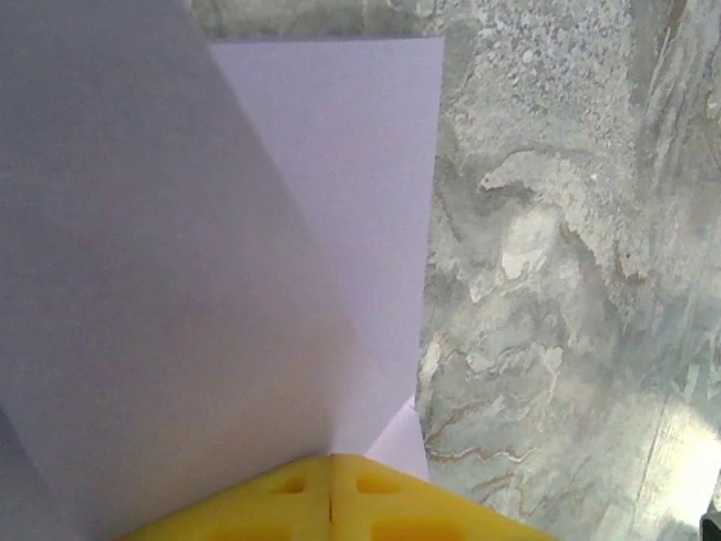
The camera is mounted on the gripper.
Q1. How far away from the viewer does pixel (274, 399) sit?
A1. 7.9 cm

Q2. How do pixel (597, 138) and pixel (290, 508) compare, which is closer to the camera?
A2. Pixel (290, 508)

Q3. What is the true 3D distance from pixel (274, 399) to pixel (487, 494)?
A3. 9.0 cm

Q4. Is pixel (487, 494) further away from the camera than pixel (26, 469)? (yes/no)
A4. Yes

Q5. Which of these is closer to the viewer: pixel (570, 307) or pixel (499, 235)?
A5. Pixel (499, 235)

